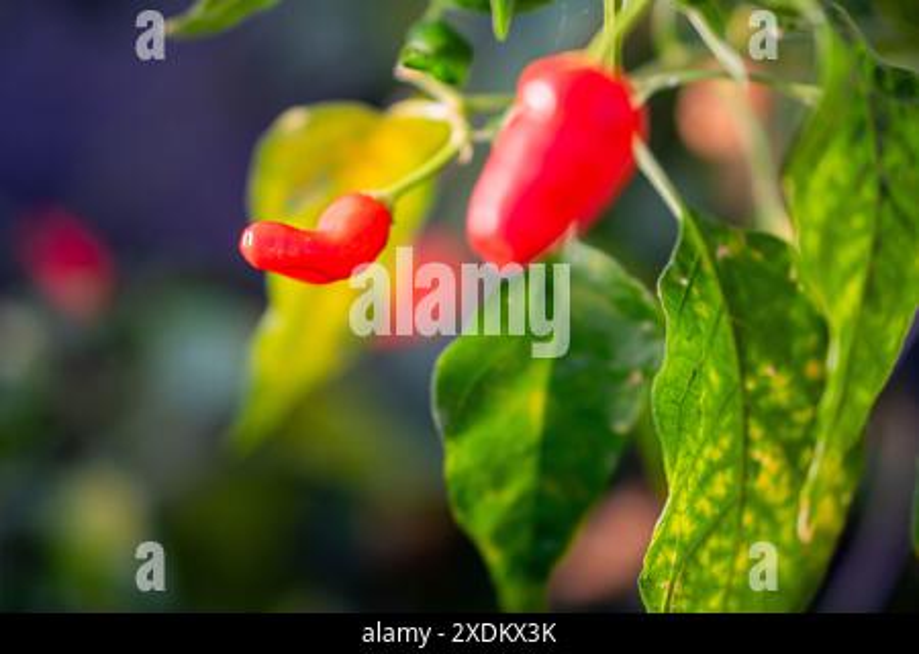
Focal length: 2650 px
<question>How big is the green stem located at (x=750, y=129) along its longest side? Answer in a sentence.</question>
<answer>Based on the photo, the length of the green stem located at (x=750, y=129) is estimated at 0.038 m.</answer>
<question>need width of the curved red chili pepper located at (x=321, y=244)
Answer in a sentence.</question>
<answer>Measured across, the curved red chili pepper located at (x=321, y=244) comes to 0.008 m.</answer>
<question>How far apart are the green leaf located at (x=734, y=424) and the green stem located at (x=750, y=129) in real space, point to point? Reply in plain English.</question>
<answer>Straight-line distance, the green leaf located at (x=734, y=424) to the green stem located at (x=750, y=129): 0.089 m.</answer>
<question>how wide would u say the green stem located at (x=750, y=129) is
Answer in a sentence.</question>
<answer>To fit around the green stem located at (x=750, y=129), the fingers should spread 0.003 m.</answer>
